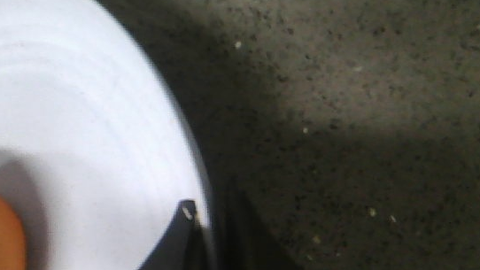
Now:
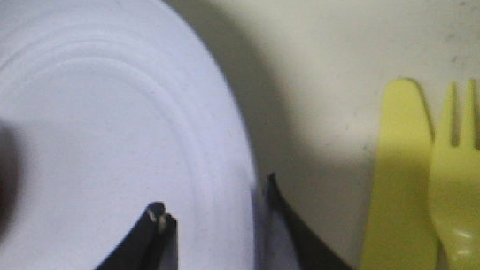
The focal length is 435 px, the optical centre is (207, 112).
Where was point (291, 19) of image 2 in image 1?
out of view
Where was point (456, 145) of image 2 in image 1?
out of view
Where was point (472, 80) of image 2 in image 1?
out of view
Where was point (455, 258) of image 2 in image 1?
out of view
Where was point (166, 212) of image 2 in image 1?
on the gripper
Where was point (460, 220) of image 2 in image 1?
out of view
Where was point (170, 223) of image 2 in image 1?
on the gripper
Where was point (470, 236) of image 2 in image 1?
out of view
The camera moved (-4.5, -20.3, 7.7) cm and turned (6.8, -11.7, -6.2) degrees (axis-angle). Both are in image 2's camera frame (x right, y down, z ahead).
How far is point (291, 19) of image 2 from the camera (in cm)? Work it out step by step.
In image 1: out of view, so can't triangulate
Depth by eye: about 17.3 cm
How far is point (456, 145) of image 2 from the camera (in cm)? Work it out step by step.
In image 1: out of view, so can't triangulate
Depth by eye: about 13.4 cm
